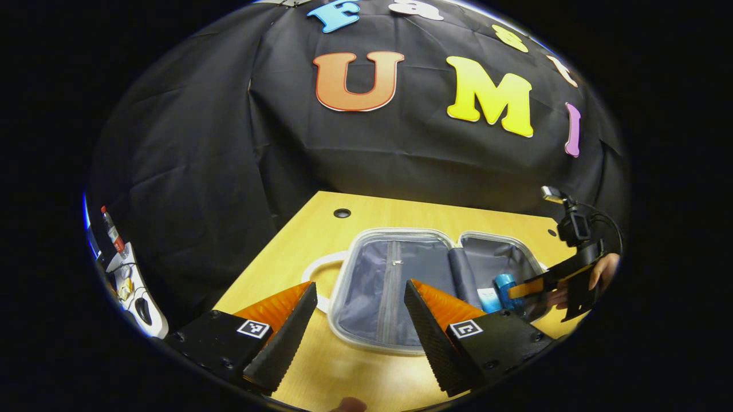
Prompt: What's the distance from my viewpoint to the spot at pixel 259,249?
Response: ~28.6 inches

Prompt: camera distance: the spot at pixel 395,269 less than the spot at pixel 247,177? Return a boolean.
Response: True

Prompt: Say the depth of the spot at pixel 440,183.
Response: ~23.2 inches

Prompt: Is it the case that the spot at pixel 444,304 is closer to the camera than the spot at pixel 262,255? Return a boolean.
Response: True

Prompt: From the camera, how far is the spot at pixel 264,189?
Response: ~27.1 inches

Prompt: How much is the distance from the spot at pixel 259,249 to the spot at pixel 440,183?
Response: ~32.3 inches

